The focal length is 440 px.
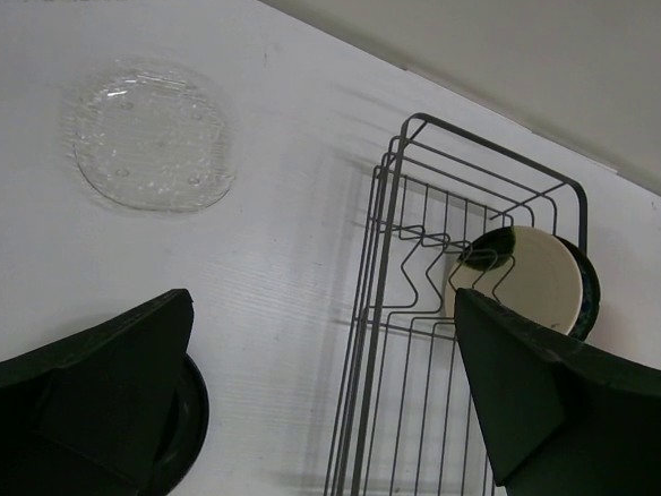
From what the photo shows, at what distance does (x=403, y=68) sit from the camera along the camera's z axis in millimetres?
563

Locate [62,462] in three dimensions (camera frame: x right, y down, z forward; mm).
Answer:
(-48, 39, 79)

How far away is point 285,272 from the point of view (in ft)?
1.48

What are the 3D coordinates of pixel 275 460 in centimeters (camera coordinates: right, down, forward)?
(-5.2, 20.0, 41.5)

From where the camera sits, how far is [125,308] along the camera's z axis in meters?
0.39

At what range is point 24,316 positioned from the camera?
35.3 centimetres

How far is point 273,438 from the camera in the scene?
1.371 feet

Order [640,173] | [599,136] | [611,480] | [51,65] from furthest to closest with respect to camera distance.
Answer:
1. [640,173]
2. [599,136]
3. [51,65]
4. [611,480]

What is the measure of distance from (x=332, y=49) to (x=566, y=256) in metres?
0.35

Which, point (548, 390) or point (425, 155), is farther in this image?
point (425, 155)

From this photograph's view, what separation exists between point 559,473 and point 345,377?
0.39 metres

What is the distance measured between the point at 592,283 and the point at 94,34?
532mm

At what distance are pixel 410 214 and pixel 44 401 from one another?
0.48 m

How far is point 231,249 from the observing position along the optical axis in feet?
1.42

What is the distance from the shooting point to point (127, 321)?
11.1 cm

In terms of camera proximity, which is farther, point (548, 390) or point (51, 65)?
point (51, 65)

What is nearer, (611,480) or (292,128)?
(611,480)

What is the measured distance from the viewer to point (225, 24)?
469mm

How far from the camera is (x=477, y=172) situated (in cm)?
58.3

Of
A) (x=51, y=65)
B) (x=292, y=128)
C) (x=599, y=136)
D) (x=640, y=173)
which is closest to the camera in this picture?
(x=51, y=65)

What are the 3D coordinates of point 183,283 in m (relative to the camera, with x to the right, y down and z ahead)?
(-0.135, 0.033, 0.408)

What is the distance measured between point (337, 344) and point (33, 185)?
312 mm

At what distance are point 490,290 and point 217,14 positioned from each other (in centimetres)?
42.1
